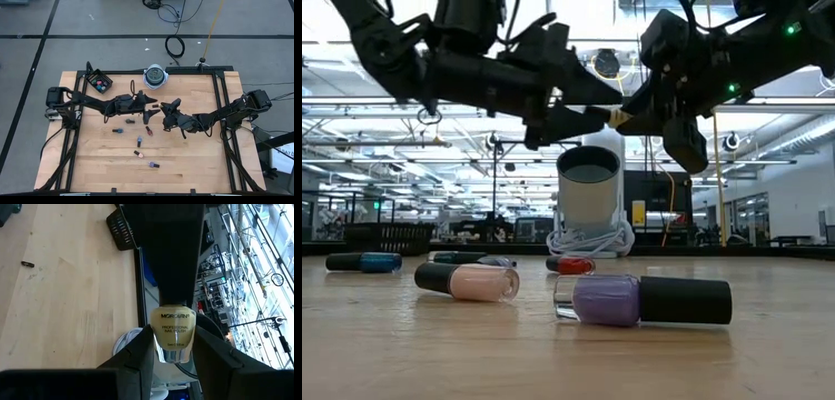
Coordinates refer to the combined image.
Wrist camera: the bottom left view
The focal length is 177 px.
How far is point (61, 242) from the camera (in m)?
0.282
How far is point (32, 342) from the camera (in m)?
0.199
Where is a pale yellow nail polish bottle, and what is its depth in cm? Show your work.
Position in the image: (173, 332)
Endpoints: (173, 304), (173, 363)
Span in pixels = 363 - 304 = 59 px
Physical span ≈ 3.3 cm
Depth = focal length * physical span / span in pixels = 177 * 3.3 / 59 = 9.9 cm
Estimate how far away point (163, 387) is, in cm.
32.0
